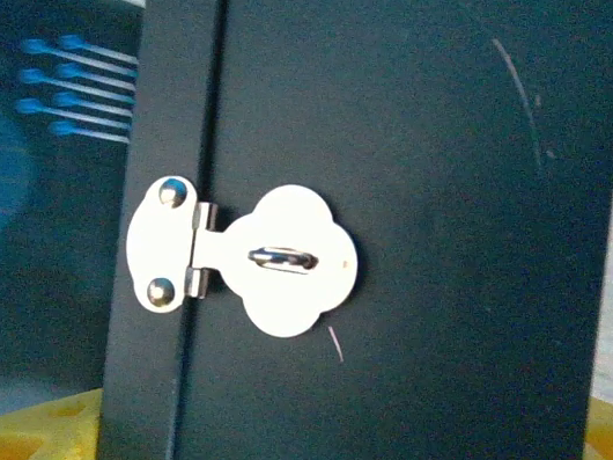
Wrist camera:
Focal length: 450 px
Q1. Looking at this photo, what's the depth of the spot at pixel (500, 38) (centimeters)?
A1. 6.3 centimeters

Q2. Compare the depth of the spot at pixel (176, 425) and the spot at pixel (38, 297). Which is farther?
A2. the spot at pixel (38, 297)

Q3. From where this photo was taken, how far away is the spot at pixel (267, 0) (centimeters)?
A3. 7.9 centimeters

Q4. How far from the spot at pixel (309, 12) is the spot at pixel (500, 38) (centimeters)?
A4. 3.1 centimeters

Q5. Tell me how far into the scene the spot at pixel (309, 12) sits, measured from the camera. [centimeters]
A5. 7.6 centimeters

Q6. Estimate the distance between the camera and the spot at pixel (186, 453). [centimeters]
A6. 8.1 centimeters

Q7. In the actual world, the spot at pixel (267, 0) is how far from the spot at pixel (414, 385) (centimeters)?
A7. 6.8 centimeters

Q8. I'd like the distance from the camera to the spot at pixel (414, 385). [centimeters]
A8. 6.5 centimeters

